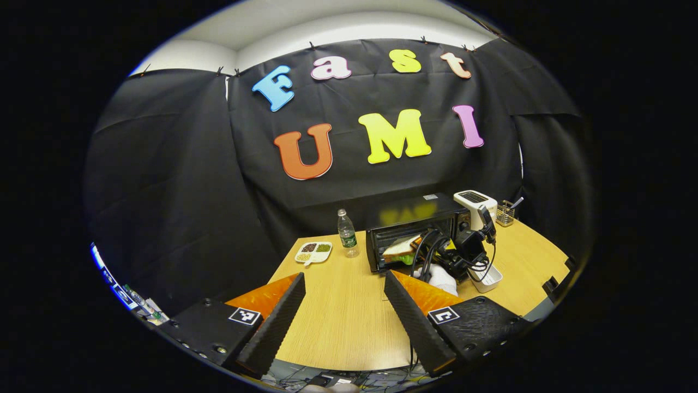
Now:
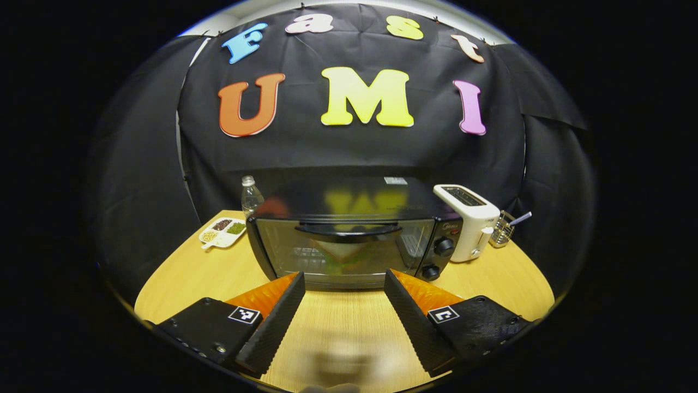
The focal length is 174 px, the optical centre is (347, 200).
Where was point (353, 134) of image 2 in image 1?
[391, 166]
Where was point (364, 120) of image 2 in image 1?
[397, 155]
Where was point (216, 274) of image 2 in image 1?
[327, 278]
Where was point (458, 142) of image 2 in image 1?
[465, 156]
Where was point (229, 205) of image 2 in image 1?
[303, 234]
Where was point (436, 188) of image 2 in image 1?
[455, 195]
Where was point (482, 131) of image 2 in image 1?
[481, 143]
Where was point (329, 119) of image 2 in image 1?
[373, 159]
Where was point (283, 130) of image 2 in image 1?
[340, 170]
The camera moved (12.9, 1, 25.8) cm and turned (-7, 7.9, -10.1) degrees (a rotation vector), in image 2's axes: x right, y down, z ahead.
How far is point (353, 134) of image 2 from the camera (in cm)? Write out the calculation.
In image 1: (391, 166)
Lens distortion: too large to triangulate
Depth by eye ≈ 57.5 cm
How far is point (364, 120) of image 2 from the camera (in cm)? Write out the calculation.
In image 1: (397, 155)
Lens distortion: too large to triangulate
Depth by eye ≈ 56.6 cm
